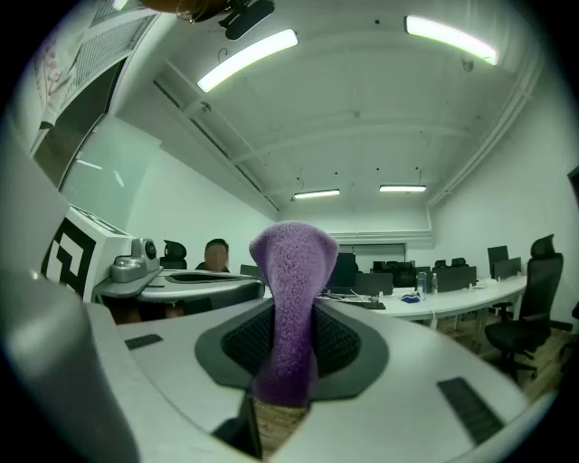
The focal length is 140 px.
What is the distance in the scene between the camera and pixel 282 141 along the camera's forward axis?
2.487 metres

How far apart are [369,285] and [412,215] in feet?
12.141

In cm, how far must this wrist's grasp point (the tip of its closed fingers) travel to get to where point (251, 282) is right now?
2.9

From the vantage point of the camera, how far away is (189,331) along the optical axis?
0.042 meters

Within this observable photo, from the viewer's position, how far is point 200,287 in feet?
0.268

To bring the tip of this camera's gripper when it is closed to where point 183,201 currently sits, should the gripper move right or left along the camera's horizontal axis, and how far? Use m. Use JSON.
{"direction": "left", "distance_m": 2.016}

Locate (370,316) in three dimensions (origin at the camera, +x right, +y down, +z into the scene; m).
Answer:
(0.042, 0.046, 0.061)

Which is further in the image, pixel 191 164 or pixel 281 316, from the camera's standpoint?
pixel 191 164

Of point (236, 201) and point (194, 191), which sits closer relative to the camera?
point (194, 191)

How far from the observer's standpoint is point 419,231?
10.413 feet

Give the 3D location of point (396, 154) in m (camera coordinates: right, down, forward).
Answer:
(2.349, -1.753, 2.380)

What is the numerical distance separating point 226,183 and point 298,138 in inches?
78.25

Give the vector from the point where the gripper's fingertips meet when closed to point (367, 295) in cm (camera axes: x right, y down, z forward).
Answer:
(82.9, 63.6, 119.2)

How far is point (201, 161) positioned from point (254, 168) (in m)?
1.496

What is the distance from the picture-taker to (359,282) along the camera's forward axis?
1.361 meters

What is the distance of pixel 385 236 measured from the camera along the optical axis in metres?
3.714

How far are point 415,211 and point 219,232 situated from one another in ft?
18.139

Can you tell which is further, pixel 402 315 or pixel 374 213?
pixel 374 213

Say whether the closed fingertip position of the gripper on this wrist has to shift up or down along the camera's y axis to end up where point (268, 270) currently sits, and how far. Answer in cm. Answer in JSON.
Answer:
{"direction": "up", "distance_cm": 2.1}

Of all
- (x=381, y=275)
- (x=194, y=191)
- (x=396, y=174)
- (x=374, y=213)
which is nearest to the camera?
(x=381, y=275)

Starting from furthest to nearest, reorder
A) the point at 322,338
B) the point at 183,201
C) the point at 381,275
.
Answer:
the point at 183,201, the point at 381,275, the point at 322,338

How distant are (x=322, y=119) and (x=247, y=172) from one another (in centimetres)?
249.4

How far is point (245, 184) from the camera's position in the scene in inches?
145.97

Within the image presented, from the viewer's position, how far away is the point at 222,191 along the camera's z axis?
2.968 meters

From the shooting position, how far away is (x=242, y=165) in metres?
3.482

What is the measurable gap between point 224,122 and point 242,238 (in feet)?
9.030

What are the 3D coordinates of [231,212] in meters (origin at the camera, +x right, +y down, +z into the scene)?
(-1.507, -0.494, 3.189)
